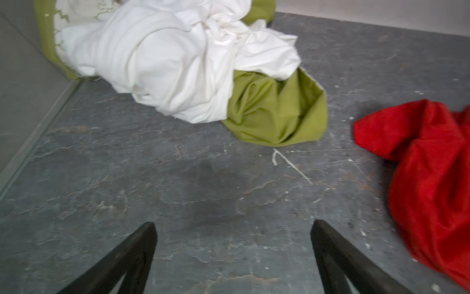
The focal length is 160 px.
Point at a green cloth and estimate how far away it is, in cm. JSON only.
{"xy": [276, 112], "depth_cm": 22.2}
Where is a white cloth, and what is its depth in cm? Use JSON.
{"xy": [167, 49], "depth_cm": 17.8}
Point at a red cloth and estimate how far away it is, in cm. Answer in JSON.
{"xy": [415, 134], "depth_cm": 22.5}
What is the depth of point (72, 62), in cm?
20.4
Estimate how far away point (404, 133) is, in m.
0.23
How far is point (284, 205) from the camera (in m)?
0.22
